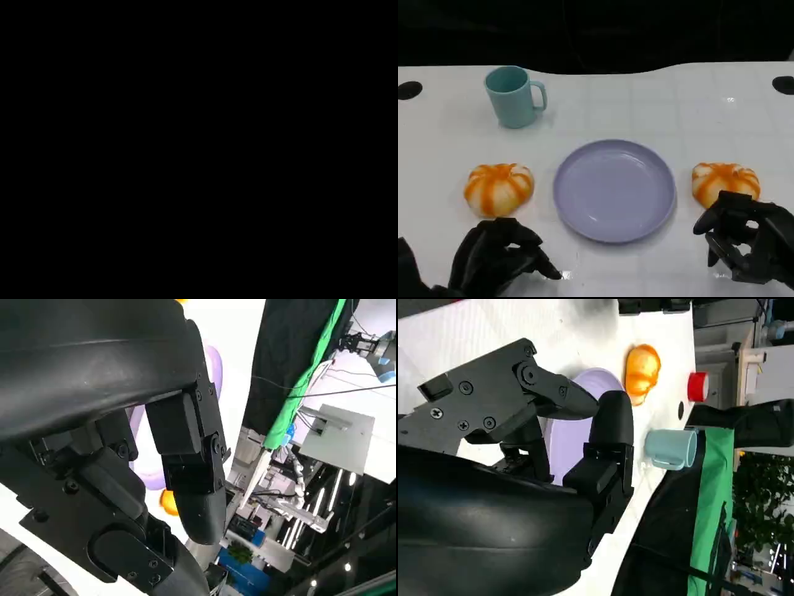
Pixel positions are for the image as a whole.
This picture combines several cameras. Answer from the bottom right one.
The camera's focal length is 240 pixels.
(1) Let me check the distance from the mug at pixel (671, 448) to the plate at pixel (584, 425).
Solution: 238 mm
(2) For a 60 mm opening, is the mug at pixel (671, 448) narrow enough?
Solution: no
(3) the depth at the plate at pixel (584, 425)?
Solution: 335 mm
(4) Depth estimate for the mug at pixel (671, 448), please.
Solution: 498 mm
